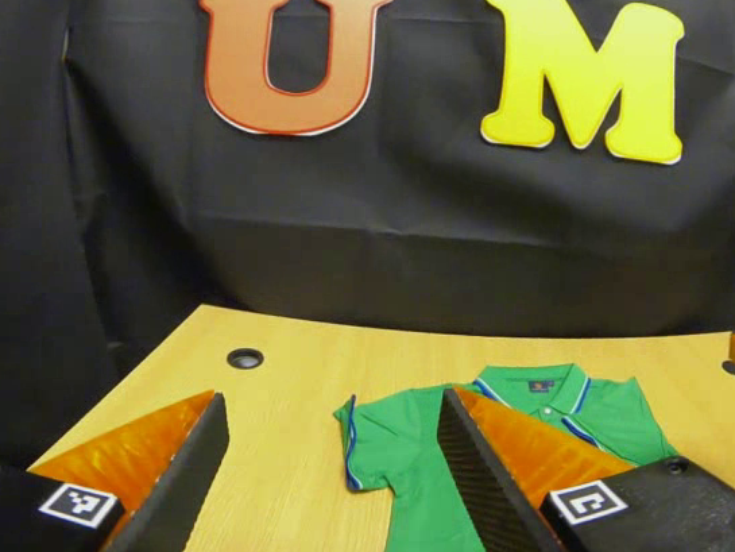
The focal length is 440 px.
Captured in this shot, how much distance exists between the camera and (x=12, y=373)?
0.534 meters

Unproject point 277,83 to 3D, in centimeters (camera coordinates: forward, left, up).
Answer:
(56.9, 13.2, 32.2)

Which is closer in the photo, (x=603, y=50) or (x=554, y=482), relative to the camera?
(x=554, y=482)

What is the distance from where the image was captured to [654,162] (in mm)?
548

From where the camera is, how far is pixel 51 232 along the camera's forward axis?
1.873 feet

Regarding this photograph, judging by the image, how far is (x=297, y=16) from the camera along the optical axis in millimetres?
526

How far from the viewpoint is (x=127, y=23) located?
1.635 feet

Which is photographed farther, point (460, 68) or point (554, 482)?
point (460, 68)

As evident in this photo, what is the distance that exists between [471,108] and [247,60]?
34.6 cm

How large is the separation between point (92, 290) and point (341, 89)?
0.580 m

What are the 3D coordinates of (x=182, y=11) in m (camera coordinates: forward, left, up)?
(0.520, 0.294, 0.474)

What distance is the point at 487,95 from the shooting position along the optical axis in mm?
550

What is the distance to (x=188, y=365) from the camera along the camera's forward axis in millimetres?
533

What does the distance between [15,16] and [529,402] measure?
38.71 inches

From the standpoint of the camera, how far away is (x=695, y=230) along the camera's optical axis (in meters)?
0.574

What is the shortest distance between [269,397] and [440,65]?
55.3cm

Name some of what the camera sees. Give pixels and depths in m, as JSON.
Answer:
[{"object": "wooden table", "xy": [290, 541], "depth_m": 0.295}, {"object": "tabletop", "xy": [244, 359], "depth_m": 0.565}]
